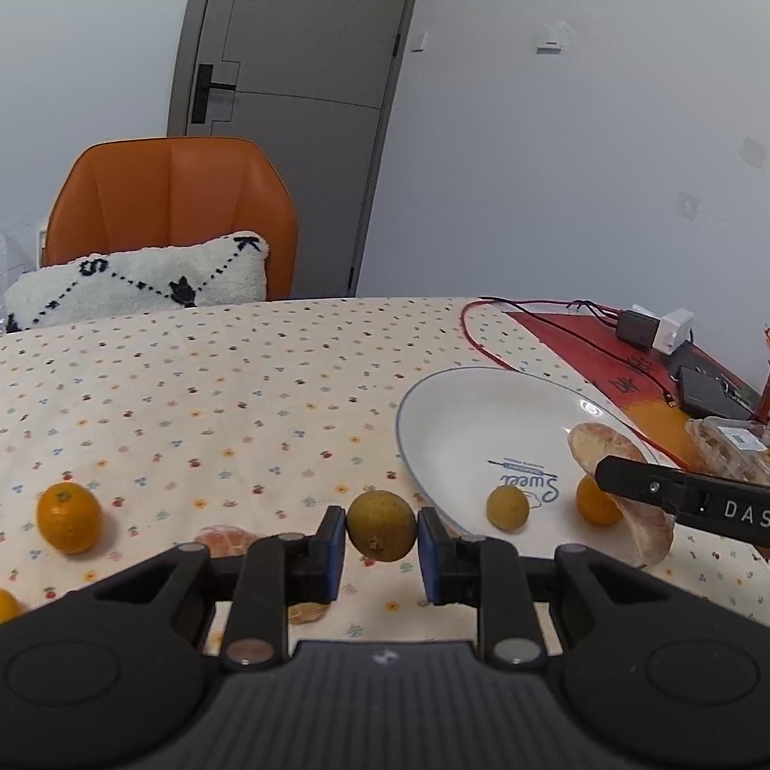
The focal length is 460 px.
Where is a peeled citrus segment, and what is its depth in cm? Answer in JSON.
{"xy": [647, 521], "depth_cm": 19.6}
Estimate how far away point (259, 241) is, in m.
0.78
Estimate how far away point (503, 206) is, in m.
1.21
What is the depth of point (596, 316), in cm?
69.3
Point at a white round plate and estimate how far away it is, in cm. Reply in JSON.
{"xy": [473, 430], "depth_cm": 34.6}
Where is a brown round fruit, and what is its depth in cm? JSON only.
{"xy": [507, 507], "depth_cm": 26.3}
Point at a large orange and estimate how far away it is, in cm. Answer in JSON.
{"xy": [68, 510], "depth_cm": 18.7}
